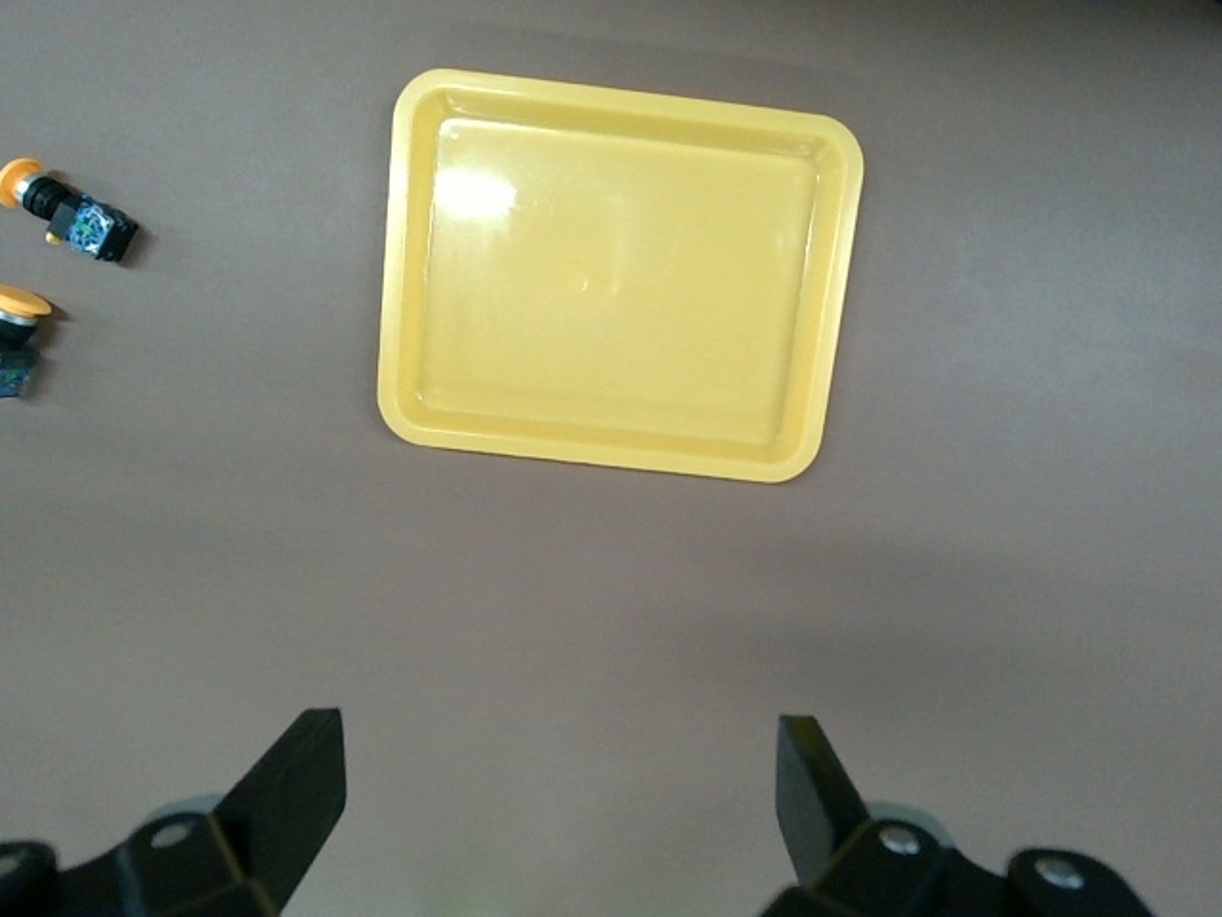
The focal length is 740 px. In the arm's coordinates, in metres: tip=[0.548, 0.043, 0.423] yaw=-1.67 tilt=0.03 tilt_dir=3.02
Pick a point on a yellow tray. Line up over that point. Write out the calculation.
Yellow tray: at (617, 266)
Where the gripper would land: (596, 461)
Error right in the image: about 0.017 m
Error up in the image: about 0.146 m
Image right, in the arm's axes = (cos(yaw), sin(yaw)) = (cos(-1.67), sin(-1.67)) = (-0.099, -0.995)
Image up, in the arm's axes = (-sin(yaw), cos(yaw)) = (0.995, -0.099)
Move = error right * image right + error up * image up = 0.017 * (-0.099, -0.995) + 0.146 * (0.995, -0.099) = (0.144, -0.031) m
Target = tip + move = (0.548, 0.043) + (0.144, -0.031) = (0.692, 0.012) m
Length of the move = sqrt(0.144^2 + (-0.031)^2) = 0.147 m
Lined up to begin with (within 0.02 m)? 0.147 >= 0.02, so no
